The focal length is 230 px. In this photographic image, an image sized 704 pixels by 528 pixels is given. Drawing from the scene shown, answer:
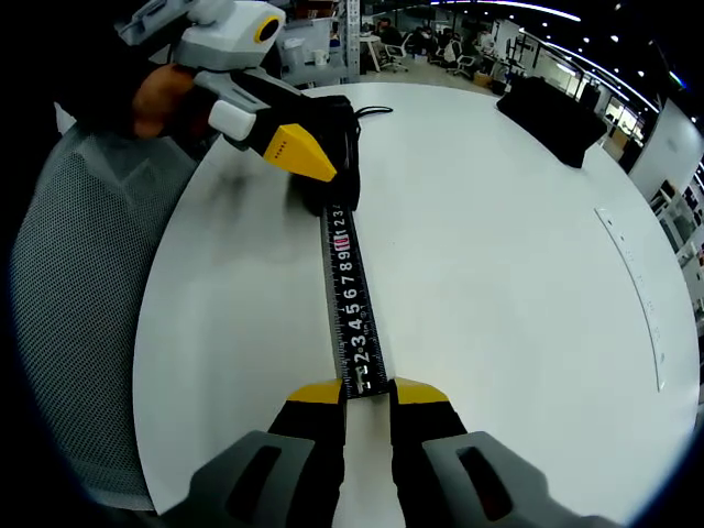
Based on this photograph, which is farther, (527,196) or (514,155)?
(514,155)

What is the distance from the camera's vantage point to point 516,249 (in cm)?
17.1

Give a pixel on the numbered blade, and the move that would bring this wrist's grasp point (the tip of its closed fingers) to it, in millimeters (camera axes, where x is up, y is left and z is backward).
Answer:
(352, 297), offset (46, 9, -12)

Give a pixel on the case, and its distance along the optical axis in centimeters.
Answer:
(336, 127), 14.3 centimeters

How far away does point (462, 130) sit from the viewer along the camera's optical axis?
0.28m

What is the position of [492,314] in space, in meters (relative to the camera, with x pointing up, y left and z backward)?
(-0.031, -0.092, -0.143)

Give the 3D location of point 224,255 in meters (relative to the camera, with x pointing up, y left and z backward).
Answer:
(0.012, 0.116, -0.175)

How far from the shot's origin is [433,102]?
0.34 meters

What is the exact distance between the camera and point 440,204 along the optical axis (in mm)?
197

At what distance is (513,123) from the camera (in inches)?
12.84

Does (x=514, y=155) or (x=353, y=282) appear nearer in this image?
(x=353, y=282)

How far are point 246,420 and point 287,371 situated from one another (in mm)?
46

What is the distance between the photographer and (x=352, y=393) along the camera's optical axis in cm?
11.0

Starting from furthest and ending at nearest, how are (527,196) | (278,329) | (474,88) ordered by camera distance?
(474,88) → (527,196) → (278,329)

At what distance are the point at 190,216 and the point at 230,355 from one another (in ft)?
0.56

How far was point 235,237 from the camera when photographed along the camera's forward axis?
18.5cm

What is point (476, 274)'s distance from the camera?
16.0 cm

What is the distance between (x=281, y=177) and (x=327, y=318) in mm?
163

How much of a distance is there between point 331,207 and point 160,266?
18.8cm
